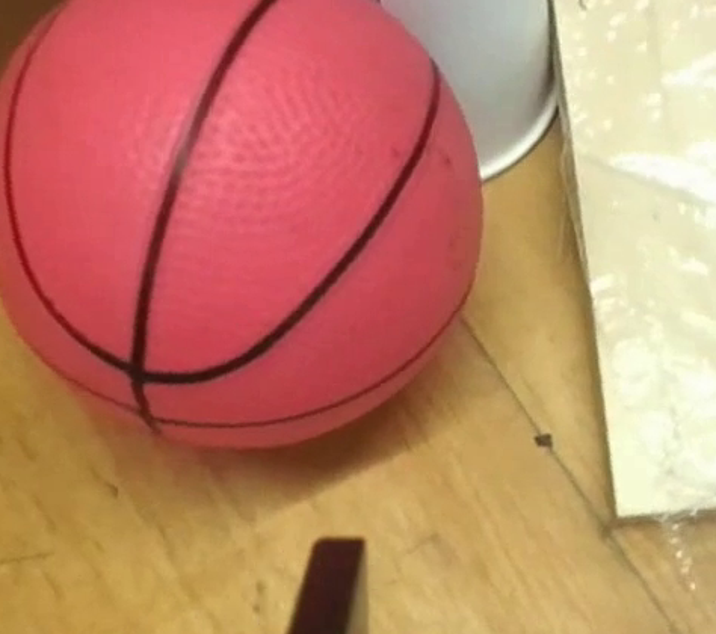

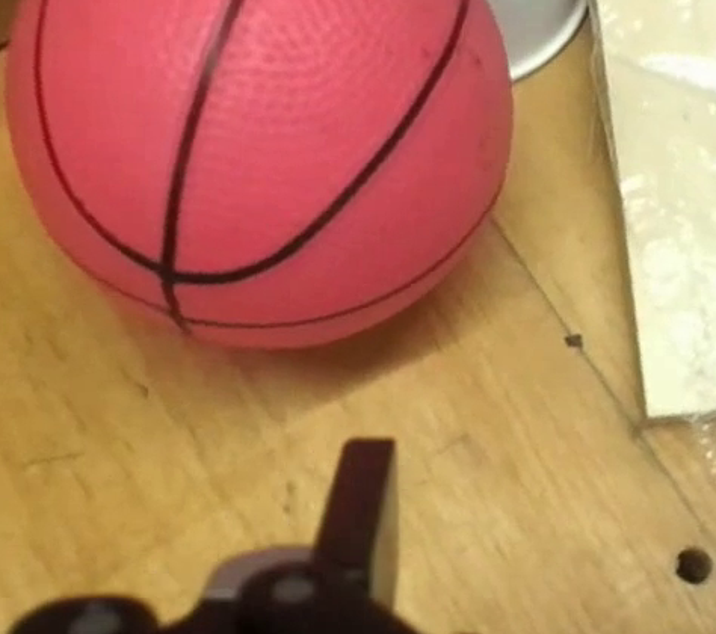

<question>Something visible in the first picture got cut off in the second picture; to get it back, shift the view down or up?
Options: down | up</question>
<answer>up</answer>
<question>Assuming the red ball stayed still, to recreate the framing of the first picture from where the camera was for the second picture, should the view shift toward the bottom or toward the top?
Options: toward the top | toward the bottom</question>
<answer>toward the top</answer>
